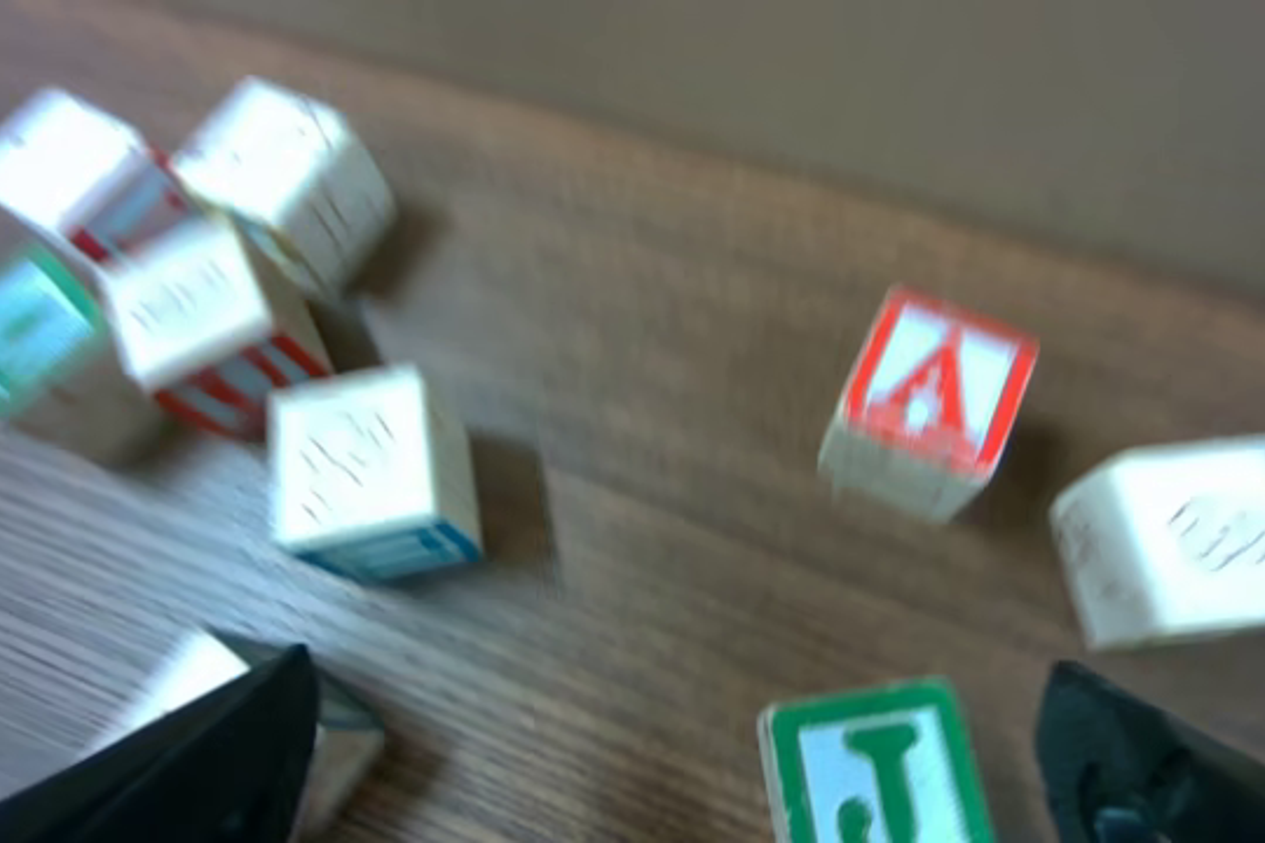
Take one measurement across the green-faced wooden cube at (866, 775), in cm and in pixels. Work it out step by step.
Physical size ≈ 3.2 cm
Edge pixels: (770, 791), (973, 758)
Size in the image = √((973 − 770)² + (791 − 758)²) = 206 px
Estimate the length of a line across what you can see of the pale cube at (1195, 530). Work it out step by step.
Physical size ≈ 3.2 cm
Edge pixels: (1183, 446), (1212, 636)
Size in the image = √((1212 − 1183)² + (636 − 446)²) = 192 px
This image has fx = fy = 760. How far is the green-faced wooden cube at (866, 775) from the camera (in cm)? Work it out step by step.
Distance from the camera = focal length × physical size / size in the image = 760 × 3.2 / 206 = 11.8 cm
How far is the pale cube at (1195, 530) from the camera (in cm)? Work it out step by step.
Distance from the camera = focal length × physical size / size in the image = 760 × 3.2 / 192 = 12.7 cm
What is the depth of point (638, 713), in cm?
15.0
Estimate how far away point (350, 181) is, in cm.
18.1
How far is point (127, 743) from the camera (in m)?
0.069
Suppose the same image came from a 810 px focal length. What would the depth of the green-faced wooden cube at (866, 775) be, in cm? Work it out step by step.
Distance from the camera = focal length × physical size / size in the image = 810 × 3.2 / 206 = 12.6 cm
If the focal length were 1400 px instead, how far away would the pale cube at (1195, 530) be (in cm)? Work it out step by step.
Distance from the camera = focal length × physical size / size in the image = 1400 × 3.2 / 192 = 23.3 cm
